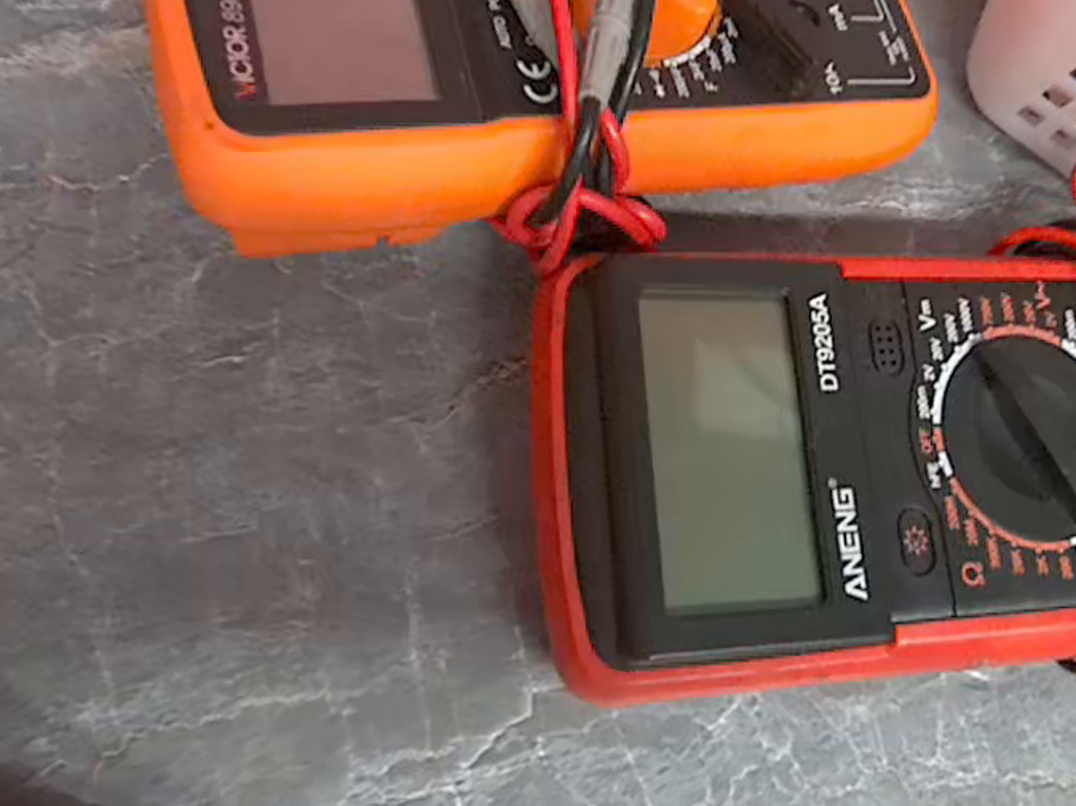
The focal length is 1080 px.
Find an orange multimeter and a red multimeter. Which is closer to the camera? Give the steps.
Orange multimeter: pixel (355, 79), depth ≈ 20.2 cm
Red multimeter: pixel (845, 457), depth ≈ 22.5 cm
Comparison: 20.2 < 22.5
Answer: orange multimeter
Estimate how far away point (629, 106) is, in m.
0.221
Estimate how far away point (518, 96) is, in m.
0.212
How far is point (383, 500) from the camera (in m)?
0.229
